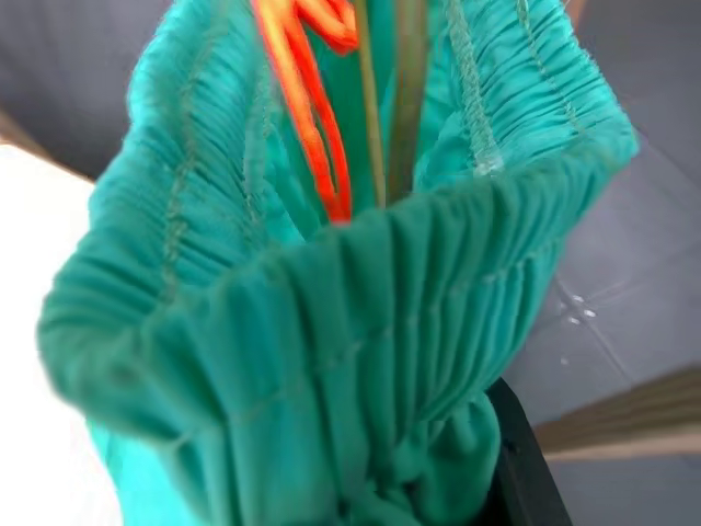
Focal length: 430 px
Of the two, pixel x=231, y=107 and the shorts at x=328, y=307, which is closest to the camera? That would be the shorts at x=328, y=307.
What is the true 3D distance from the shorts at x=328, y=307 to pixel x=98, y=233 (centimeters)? Best guess: 4.2 centimeters.
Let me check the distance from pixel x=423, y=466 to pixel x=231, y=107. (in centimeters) It's about 9.0 centimeters.
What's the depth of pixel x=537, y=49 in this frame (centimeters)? Its depth is about 10.0 centimeters.
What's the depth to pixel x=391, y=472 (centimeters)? Roughly 6.3 centimeters from the viewpoint.
